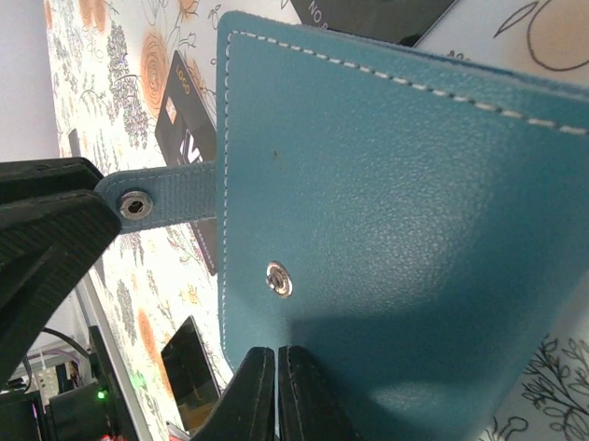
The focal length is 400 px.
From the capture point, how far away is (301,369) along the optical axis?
77mm

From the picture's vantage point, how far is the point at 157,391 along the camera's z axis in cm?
30.5

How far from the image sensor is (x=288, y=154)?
3.05 inches

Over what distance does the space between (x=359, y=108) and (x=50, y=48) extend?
497 millimetres

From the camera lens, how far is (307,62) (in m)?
0.068

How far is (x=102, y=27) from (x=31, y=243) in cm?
21.7

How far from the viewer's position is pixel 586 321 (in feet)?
0.211

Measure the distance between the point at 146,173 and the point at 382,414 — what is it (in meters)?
0.085

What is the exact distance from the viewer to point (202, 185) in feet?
0.389

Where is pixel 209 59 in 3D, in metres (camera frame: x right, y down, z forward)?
(-0.032, -0.060, 0.147)

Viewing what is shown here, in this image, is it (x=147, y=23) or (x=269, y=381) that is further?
(x=147, y=23)

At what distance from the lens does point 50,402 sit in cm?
40.8

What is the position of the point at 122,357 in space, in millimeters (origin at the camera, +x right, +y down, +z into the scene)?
(-178, 142, 402)

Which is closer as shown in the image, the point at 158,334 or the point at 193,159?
the point at 193,159

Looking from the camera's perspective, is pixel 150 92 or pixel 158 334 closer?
pixel 150 92

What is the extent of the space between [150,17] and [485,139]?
7.29 inches

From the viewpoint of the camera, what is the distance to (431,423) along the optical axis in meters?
0.070
